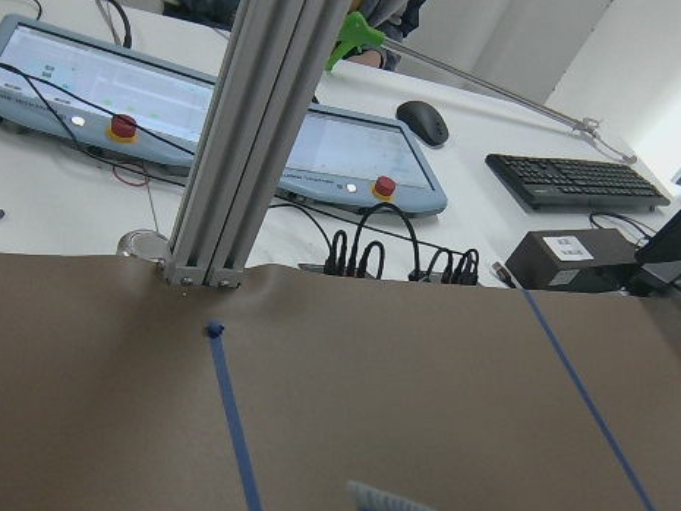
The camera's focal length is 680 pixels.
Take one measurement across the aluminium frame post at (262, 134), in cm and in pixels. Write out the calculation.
Physical span ≈ 6.5 cm
Edges: (209, 113), (292, 146)
Span in the image = sqrt((292 - 209)^2 + (146 - 113)^2) = 89 px
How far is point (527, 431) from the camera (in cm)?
66.6
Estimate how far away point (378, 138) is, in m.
1.081
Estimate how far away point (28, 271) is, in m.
0.539
